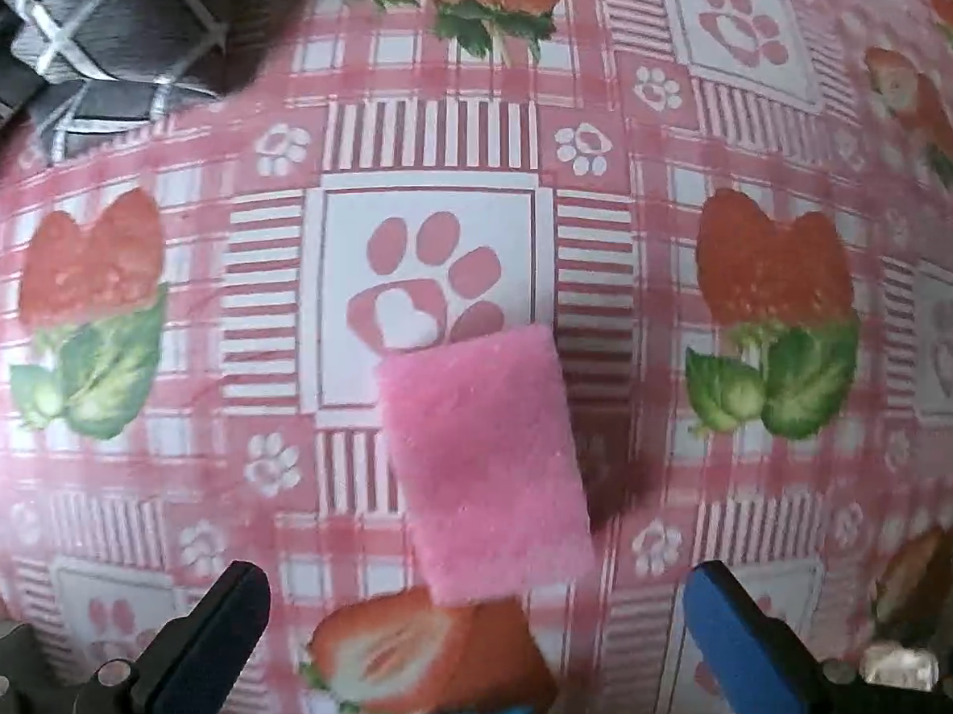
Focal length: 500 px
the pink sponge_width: 4.4 cm
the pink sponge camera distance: 11.9 cm
